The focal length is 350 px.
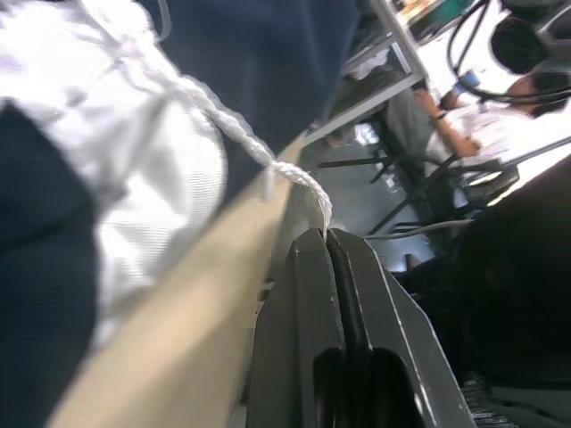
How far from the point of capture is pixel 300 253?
7.8cm

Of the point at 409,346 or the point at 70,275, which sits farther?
the point at 70,275

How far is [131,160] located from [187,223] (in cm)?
2.4

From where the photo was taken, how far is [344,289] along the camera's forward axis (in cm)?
6.9

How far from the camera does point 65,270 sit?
0.08 meters

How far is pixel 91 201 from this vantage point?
0.09 m

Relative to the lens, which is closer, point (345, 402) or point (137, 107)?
point (345, 402)

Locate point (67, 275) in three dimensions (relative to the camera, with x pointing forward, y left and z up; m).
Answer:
(0.081, 0.051, -0.014)

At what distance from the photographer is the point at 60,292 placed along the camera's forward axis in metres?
0.08

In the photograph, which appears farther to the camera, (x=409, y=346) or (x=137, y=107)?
(x=137, y=107)

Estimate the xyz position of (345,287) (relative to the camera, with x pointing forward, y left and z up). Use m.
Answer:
(0.069, -0.012, -0.014)

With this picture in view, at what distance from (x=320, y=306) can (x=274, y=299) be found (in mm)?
12

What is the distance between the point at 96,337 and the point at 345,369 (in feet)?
0.22

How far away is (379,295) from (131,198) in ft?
0.23

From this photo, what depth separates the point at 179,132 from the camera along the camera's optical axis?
0.10 m

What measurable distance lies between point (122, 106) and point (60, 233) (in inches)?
1.46

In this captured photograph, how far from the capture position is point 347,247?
0.08 meters

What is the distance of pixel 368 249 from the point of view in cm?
7.9

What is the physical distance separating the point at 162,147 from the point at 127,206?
0.065 feet

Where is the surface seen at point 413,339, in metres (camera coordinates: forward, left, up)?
(0.061, -0.022, -0.022)

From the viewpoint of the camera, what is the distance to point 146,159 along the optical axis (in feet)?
0.33
